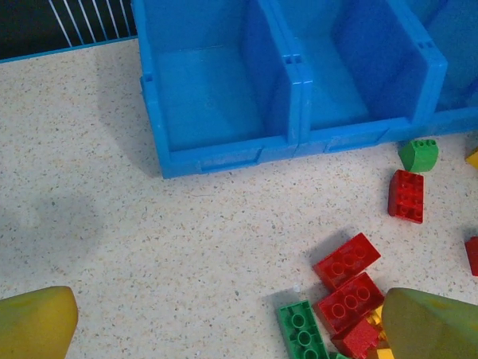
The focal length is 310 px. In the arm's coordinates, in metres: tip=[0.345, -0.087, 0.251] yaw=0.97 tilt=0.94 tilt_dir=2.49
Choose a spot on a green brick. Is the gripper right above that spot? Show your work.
Green brick: pixel (307, 350)
Going straight down, the gripper lands at: (212, 333)
Gap right in the image: about 0.088 m
Gap up in the image: about -0.015 m
Image right, in the arm's axes = (cos(yaw), sin(yaw)) = (cos(0.97), sin(0.97)) = (0.565, 0.825)
Image up, in the arm's axes = (-sin(yaw), cos(yaw)) = (-0.825, 0.565)
Move = gap right * image right + gap up * image up = 0.088 * (0.565, 0.825) + (-0.015) * (-0.825, 0.565) = (0.062, 0.064) m
Target = tip + move = (0.345, -0.087) + (0.062, 0.064) = (0.407, -0.023) m
Length of the move = sqrt(0.062^2 + 0.064^2) = 0.089 m
Lined up (within 0.02 m)? 0.089 >= 0.02, so no
